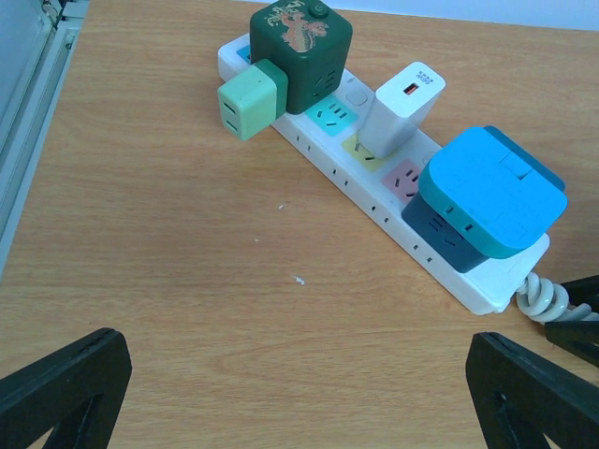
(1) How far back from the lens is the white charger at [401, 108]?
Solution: 24 centimeters.
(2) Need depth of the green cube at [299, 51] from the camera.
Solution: 24 centimeters.
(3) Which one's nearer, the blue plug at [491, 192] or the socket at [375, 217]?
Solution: The blue plug.
